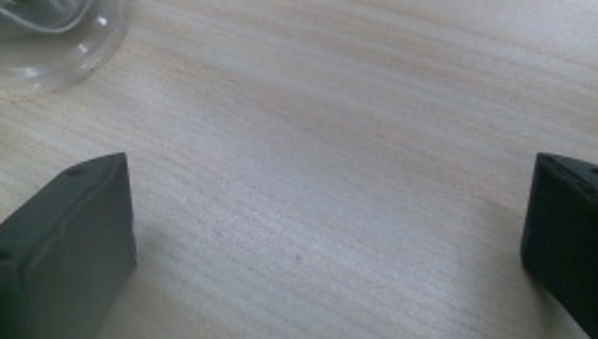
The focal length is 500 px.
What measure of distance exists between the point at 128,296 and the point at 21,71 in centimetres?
7.1

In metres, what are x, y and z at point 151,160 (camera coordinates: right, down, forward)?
(-0.038, -0.002, 0.125)

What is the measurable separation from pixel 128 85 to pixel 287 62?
0.145ft

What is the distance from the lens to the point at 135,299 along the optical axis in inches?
4.35

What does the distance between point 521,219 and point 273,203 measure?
0.059 meters

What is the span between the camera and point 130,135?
0.418 feet

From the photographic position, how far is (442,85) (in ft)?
0.440

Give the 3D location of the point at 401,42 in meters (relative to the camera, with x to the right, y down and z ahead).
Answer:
(0.029, -0.036, 0.140)

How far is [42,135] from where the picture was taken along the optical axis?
128mm

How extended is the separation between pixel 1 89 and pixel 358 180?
9.9 cm

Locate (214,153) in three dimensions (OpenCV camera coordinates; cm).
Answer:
(-2.1, -0.4, 12.5)

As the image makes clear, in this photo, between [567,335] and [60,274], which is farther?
[567,335]

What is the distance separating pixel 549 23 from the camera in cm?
14.3

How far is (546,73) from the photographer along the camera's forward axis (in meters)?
0.136

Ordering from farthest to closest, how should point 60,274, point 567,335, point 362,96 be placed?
point 362,96
point 567,335
point 60,274

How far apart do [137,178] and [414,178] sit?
0.069 metres

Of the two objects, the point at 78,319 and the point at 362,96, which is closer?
the point at 78,319

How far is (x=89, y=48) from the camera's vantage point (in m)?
0.138

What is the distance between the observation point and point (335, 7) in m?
0.145

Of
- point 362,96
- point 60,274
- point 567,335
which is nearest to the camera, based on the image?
point 60,274

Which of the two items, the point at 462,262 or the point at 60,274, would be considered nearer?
the point at 60,274

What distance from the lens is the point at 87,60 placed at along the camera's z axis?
136 millimetres

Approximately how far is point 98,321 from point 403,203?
0.072 metres
